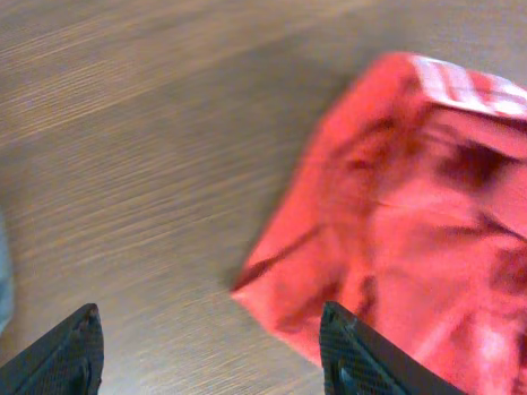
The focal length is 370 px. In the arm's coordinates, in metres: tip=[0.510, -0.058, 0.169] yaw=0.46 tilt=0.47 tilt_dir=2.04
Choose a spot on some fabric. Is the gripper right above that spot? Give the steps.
Fabric: pixel (417, 234)
Spot straight below the gripper: (212, 241)
Error right in the picture ≈ 0.125 m
Error up in the picture ≈ 0.011 m
Picture right, in the arm's axes = (cos(yaw), sin(yaw)) = (cos(0.46), sin(0.46)) = (0.896, 0.444)
Picture up, in the arm's axes = (-sin(yaw), cos(yaw)) = (-0.444, 0.896)
Move = error right × picture right + error up × picture up = 0.125 × (0.896, 0.444) + 0.011 × (-0.444, 0.896) = (0.107, 0.065) m
New position = tip + move = (0.510, -0.058) + (0.107, 0.065) = (0.617, 0.007) m
Distance to move = √(0.107² + 0.065²) = 0.125 m
Lined up (within 0.02 m)? 0.125 ≥ 0.02, so no
